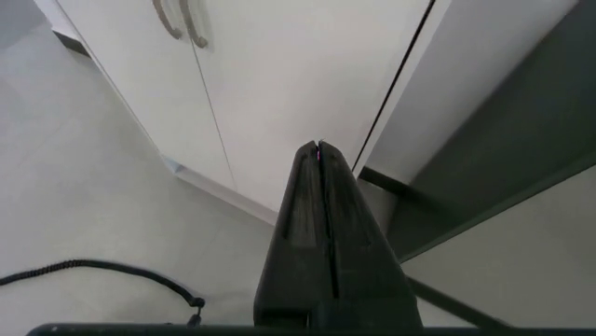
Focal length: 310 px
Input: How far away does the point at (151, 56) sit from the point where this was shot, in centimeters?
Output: 52.4 centimeters, roughly.
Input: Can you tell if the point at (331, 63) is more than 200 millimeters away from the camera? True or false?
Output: True
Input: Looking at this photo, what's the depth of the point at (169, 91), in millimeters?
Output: Roughly 593 millimeters from the viewpoint.
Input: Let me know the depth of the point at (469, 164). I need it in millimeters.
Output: It's roughly 629 millimeters from the lens.
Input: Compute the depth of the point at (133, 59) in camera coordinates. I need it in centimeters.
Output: Approximately 55.5 centimeters.
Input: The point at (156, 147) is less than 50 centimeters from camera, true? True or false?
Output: False
